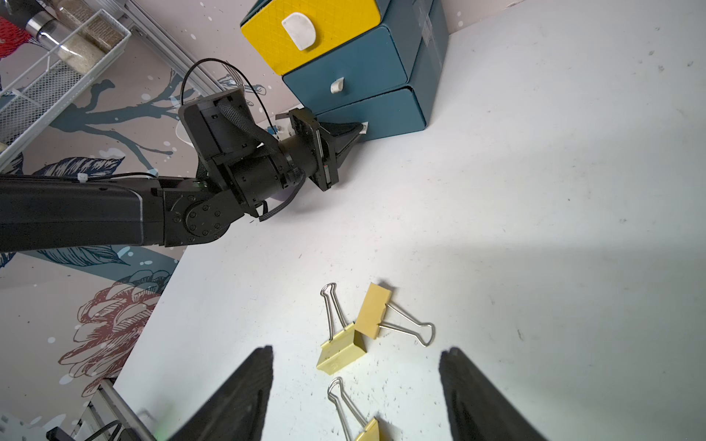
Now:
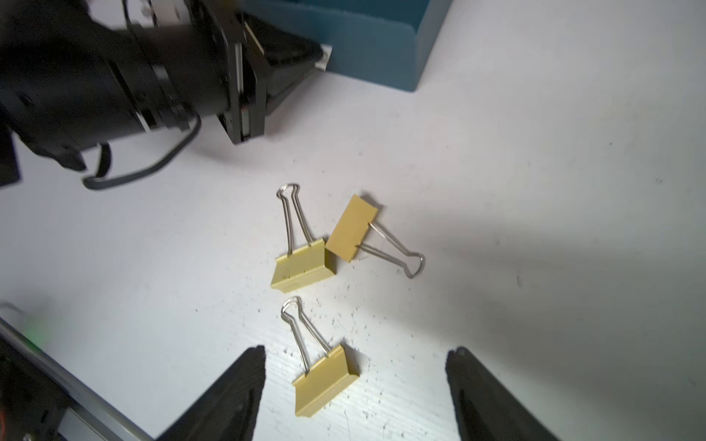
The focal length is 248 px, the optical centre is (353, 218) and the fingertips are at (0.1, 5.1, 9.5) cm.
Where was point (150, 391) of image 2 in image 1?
out of view
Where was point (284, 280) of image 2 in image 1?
[325, 360]
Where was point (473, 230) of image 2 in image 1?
[470, 295]
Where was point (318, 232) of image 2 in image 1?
[351, 318]
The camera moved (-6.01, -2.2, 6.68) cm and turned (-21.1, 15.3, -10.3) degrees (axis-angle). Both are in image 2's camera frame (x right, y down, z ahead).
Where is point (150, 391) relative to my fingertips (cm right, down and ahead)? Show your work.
Same point in image 1: out of view, so can't triangulate
Depth by eye ≈ 23.7 cm
Right of the camera ≈ -19.5 cm
Down from the camera ≈ 15.5 cm
From the fingertips = (right, down, depth) − fingertips = (-19.5, 15.5, 23.7) − (0.1, 5.1, 9.5) = (-19.6, 10.4, 14.2) cm
If I closed now, would that point be between the fingertips? no
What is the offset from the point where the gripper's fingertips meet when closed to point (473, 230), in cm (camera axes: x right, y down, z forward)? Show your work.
Same point in image 1: (470, 295)
Lens distortion: small
With the camera's turn undone = (470, 295) rotated by (21.1, -15.3, 10.3) degrees = (387, 211)
Shift in x = 387 − 473 = -86 px
Pixels from centre = 387 − 353 = 34 px
Depth = (focal length × move right − pixels from centre × move ahead) / shift = (248 × (-6.01) − 34 × 6.68) / (-86) = (-1490.48 − 227.12) / (-86) = -1717.6 / (-86) = 20.0 cm
Right of the camera = (x − centre x) × depth / focal length = (473 − 353) × 20.0 / 248 = 9.7 cm
Down from the camera = (y − centre y) × depth / focal length = (230 − 218) × 20.0 / 248 = 1.0 cm
From the fingertips = (right, down, depth) − fingertips = (9.7, 1.0, 20.0) − (0.1, 5.1, 9.5) = (9.6, -4.1, 10.5) cm
If I closed now, would that point be between the fingertips? no
